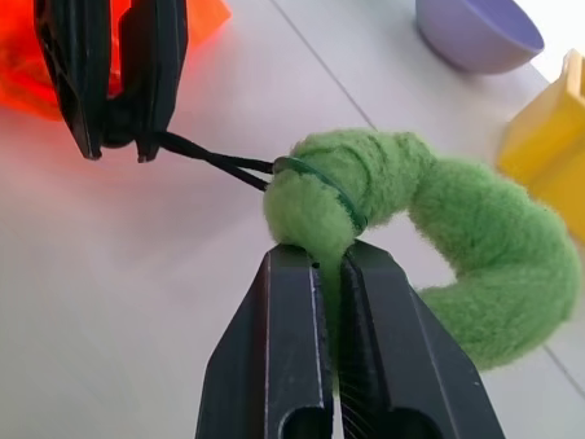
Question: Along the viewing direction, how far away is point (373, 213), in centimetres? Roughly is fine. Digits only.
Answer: 10

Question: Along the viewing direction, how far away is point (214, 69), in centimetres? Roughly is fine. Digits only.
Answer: 30

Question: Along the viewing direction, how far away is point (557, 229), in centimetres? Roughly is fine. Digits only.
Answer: 10

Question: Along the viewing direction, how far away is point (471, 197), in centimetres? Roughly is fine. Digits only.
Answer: 11

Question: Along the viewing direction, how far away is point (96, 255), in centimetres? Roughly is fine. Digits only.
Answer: 19

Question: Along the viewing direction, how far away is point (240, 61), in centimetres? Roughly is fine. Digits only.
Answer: 32

